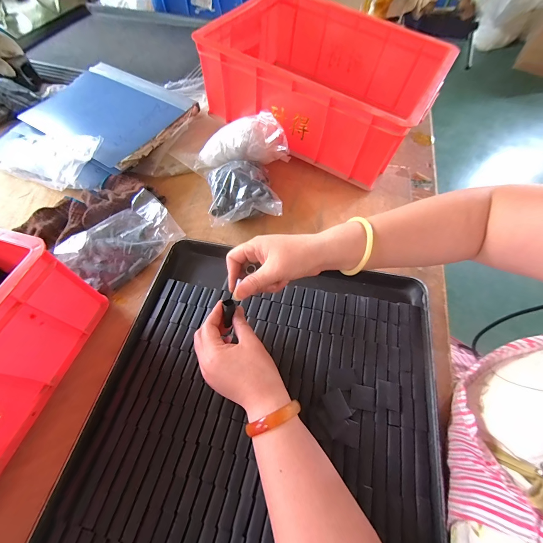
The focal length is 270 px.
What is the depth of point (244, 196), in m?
0.46
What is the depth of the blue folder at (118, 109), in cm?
57.5
